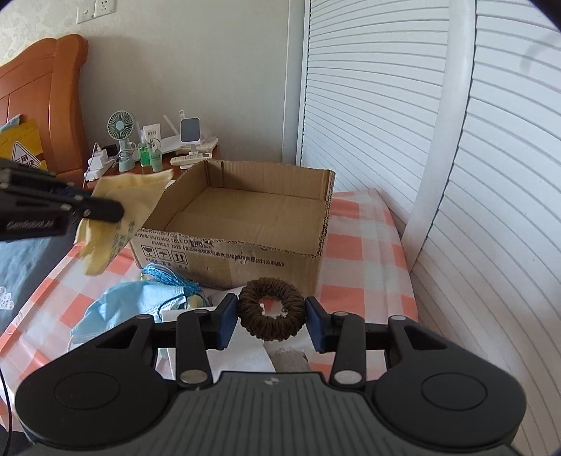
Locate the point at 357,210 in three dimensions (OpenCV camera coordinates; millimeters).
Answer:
(156, -55, 465)

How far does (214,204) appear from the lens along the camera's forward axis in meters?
0.460

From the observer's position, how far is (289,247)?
36.3 cm

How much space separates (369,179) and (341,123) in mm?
205

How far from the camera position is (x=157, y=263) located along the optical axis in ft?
1.050

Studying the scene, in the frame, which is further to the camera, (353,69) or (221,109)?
(221,109)

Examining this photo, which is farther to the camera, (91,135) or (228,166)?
(91,135)

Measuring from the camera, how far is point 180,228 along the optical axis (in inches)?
15.51

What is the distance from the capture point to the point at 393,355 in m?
0.079

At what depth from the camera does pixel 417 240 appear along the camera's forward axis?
37.8 centimetres

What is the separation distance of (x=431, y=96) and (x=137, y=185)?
438 mm

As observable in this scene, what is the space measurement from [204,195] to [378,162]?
1.227ft

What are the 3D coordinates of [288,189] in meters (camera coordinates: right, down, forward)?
(0.029, -0.095, 0.483)

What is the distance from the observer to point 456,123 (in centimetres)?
25.5

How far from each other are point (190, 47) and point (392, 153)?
81.5cm

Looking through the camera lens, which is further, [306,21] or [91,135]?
[91,135]

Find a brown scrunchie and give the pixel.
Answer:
[270,308]

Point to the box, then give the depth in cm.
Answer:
[241,214], 43.4 cm

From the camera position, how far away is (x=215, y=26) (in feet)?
2.319
